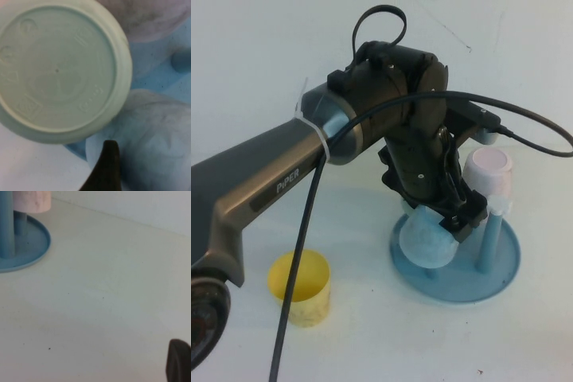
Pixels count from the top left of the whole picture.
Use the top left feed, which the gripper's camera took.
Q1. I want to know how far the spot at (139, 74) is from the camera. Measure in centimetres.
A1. The camera is 26.1 cm from the spot at (139, 74).

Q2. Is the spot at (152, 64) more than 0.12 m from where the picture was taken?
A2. Yes

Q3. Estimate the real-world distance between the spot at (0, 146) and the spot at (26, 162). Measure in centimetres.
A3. ~3.5 cm

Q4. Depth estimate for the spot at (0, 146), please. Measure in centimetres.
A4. Depth: 27.5 cm.

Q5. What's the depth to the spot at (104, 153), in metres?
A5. The spot at (104, 153) sits about 0.095 m away.

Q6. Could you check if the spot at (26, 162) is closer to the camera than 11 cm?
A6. No

